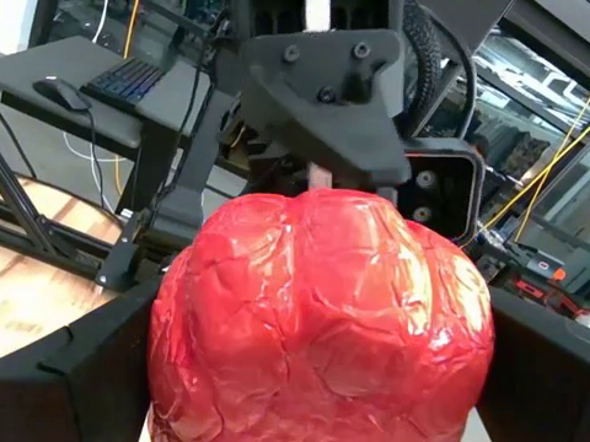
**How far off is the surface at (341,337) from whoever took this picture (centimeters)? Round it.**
About 7 cm

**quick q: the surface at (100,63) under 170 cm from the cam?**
Yep

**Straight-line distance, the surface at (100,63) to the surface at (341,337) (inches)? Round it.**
About 50 in

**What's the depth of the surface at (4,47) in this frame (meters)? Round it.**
About 2.79 m

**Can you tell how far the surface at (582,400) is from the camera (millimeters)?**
About 64 mm

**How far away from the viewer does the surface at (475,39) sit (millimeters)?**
About 3242 mm

